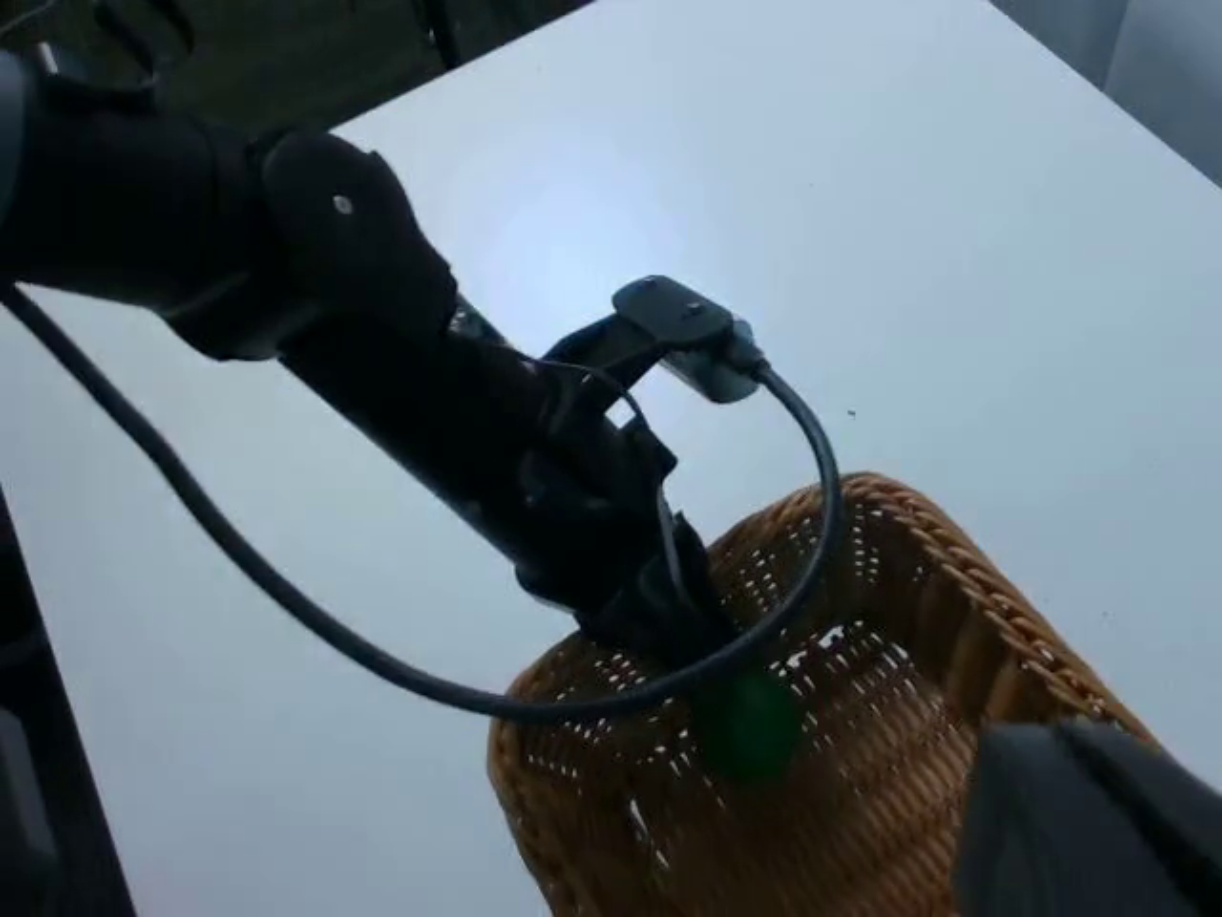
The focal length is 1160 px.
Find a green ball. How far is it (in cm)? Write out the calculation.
Location: (745, 717)
Edges: (701, 752), (799, 708)
Span in pixels = √((799 - 701)² + (752 - 708)²) = 107 px
True span ≈ 4.8 cm
Depth = focal length · true span / span in pixels = 1160 · 4.8 / 107 = 52.0 cm
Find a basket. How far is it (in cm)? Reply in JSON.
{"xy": [919, 648], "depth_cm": 53.8}
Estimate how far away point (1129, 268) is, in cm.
66.0
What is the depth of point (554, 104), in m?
0.793
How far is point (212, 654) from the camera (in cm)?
61.3
